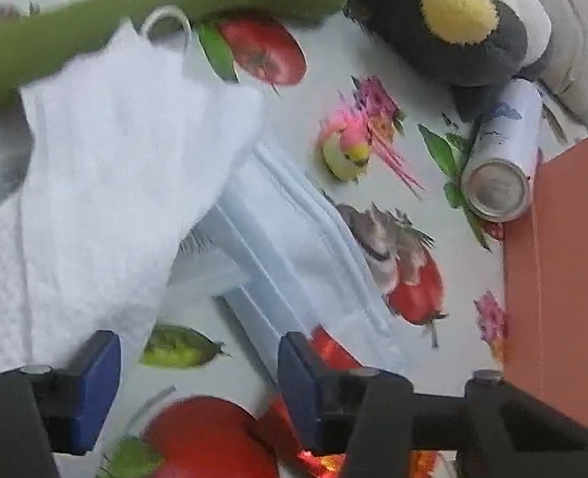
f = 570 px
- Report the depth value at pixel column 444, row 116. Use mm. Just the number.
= 482
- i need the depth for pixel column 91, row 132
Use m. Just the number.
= 0.187
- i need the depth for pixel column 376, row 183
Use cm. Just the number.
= 36.6
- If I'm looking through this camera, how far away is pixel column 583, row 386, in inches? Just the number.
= 12.7
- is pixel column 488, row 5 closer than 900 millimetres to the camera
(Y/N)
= Y
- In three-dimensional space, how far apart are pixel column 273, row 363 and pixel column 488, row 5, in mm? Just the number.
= 295
